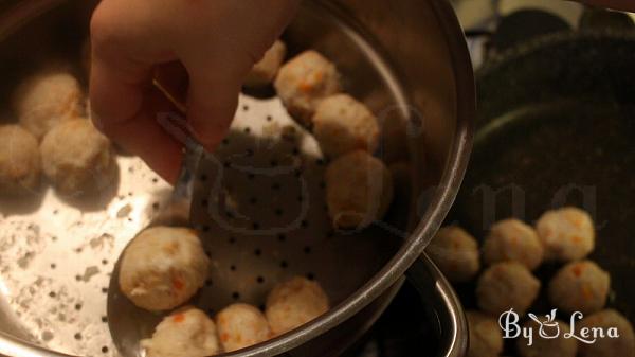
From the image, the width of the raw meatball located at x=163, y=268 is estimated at 38 mm.
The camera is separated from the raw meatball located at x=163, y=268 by 401 mm.
